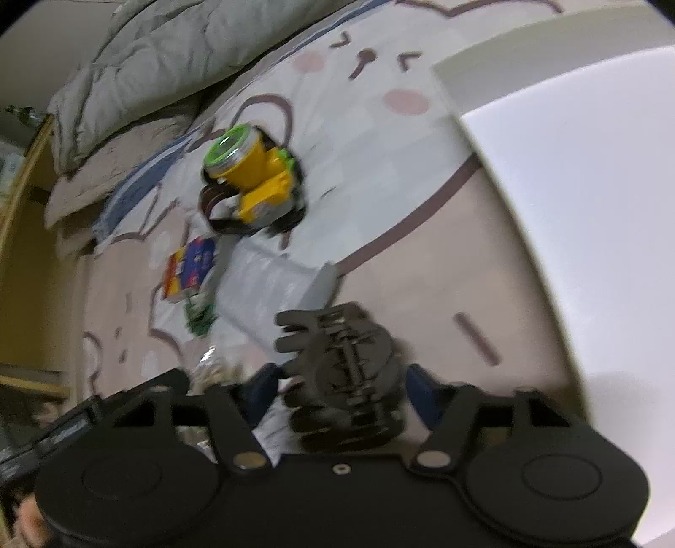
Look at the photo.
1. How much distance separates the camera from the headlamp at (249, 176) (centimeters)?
Roughly 23.0 cm.
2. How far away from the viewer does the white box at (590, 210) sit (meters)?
Estimated at 0.133 m.
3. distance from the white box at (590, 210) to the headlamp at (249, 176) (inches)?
Roughly 9.5 in in a straight line.
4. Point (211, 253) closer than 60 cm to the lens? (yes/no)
yes
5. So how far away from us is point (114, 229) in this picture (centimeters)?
Approximately 48.4 cm.
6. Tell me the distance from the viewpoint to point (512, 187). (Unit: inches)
Roughly 6.4 in.
